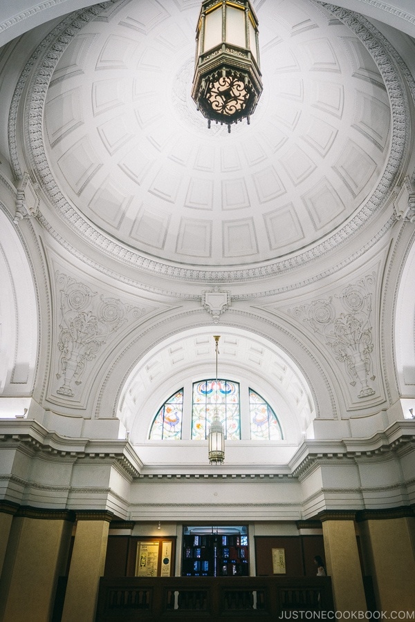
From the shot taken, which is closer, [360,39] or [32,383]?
[360,39]

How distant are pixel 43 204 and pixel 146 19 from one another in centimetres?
505

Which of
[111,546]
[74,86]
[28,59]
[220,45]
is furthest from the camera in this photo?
[111,546]

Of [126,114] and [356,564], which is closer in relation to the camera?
[356,564]

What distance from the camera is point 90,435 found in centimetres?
1139

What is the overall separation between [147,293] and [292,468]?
23.2 feet

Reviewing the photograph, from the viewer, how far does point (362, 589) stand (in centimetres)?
932

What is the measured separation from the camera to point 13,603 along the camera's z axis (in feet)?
29.3

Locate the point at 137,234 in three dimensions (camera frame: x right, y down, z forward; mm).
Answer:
(-2156, -2371, 12914)

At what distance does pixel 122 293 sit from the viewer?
42.0 feet

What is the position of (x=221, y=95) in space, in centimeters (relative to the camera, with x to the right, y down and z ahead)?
(18, -271, 524)

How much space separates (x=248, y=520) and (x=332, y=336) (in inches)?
240

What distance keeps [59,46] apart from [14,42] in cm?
104

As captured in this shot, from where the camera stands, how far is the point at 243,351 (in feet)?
48.0

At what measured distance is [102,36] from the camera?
9.60 m

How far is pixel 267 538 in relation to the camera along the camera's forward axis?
497 inches

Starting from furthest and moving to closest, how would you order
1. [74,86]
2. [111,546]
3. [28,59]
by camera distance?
[111,546]
[74,86]
[28,59]

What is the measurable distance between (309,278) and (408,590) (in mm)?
7982

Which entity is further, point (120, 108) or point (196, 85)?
point (120, 108)

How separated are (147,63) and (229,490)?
12.4m

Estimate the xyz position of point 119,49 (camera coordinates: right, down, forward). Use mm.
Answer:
(-2148, -6377, 10141)

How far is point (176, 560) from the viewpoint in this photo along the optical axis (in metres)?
12.5

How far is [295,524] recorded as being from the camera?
12711 mm
